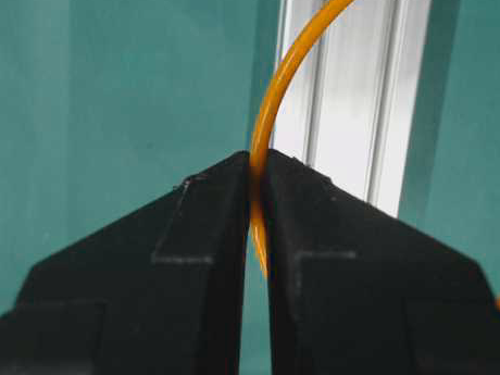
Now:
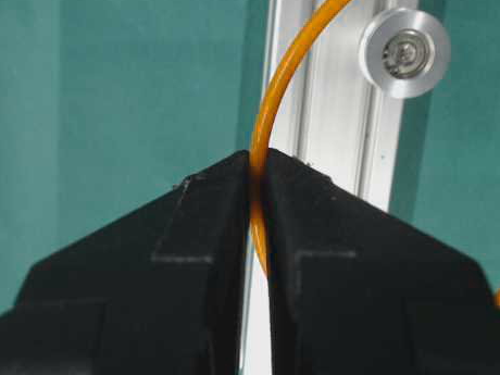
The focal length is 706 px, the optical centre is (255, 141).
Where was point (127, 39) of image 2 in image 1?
out of view
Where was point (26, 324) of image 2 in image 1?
on the gripper
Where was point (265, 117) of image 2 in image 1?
moved
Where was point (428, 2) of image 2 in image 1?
out of view
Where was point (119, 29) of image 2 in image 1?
out of view
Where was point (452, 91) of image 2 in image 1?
out of view
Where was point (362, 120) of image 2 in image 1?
out of view
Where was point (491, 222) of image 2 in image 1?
out of view
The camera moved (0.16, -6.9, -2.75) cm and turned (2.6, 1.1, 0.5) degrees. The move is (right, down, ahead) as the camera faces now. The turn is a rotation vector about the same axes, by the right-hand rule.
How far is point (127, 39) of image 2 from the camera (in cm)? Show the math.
Match in image 1: out of view, so can't triangulate
Depth by eye ≈ 31.2 cm
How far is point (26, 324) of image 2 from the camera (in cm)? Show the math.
Match in image 1: it moves with the camera, so can't triangulate
Depth by eye ≈ 7.1 cm
